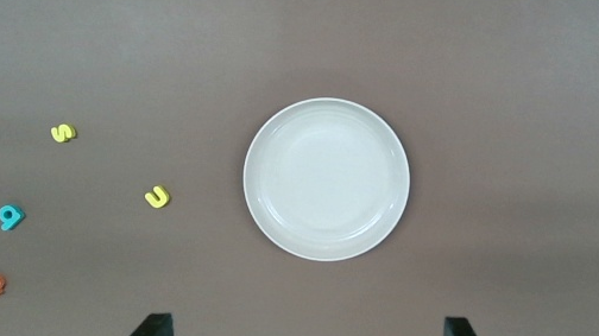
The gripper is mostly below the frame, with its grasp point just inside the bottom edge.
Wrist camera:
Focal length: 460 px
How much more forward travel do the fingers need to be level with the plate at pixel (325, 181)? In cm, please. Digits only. 40.8
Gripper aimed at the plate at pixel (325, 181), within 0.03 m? Yes
